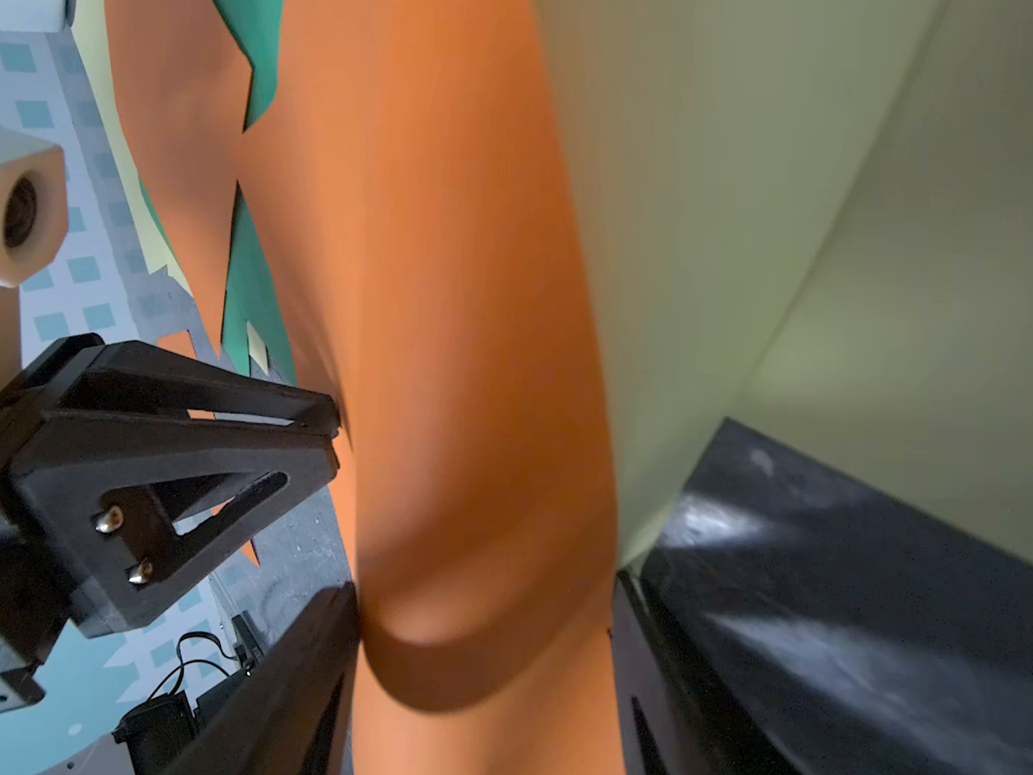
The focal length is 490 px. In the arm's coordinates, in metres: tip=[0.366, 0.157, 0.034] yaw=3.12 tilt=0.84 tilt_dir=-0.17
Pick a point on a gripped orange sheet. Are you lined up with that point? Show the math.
Gripped orange sheet: at (179, 62)
Where the gripper would land, going straight down: (534, 582)
Offset right in the picture ≈ -0.219 m
Offset up in the picture ≈ 0.116 m
Picture right, in the arm's axes = (cos(yaw), sin(yaw)) = (cos(3.12), sin(3.12)) = (-1.000, 0.022)
Picture up, in the arm's axes = (-sin(yaw), cos(yaw)) = (-0.022, -1.000)
Move = offset right × picture right + offset up × picture up = -0.219 × (-1.000, 0.022) + 0.116 × (-0.022, -1.000) = (0.216, -0.121) m
Target = tip + move = (0.366, 0.157) + (0.216, -0.121) = (0.582, 0.036) m
Length of the move = √(0.216² + (-0.121)²) = 0.248 m
Lined up (within 0.02 m)? 0.248 ≥ 0.02, so no
